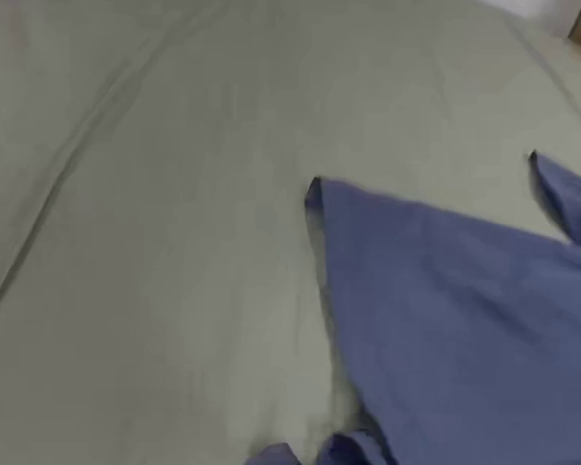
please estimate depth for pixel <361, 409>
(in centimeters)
16.8 centimeters
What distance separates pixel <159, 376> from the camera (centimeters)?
16.6 centimeters
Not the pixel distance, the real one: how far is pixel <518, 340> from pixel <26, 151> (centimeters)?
33.8 centimeters
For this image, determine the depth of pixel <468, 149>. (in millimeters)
329 millimeters
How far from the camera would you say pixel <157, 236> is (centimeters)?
21.9 centimeters
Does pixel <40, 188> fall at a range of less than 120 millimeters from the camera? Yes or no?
no
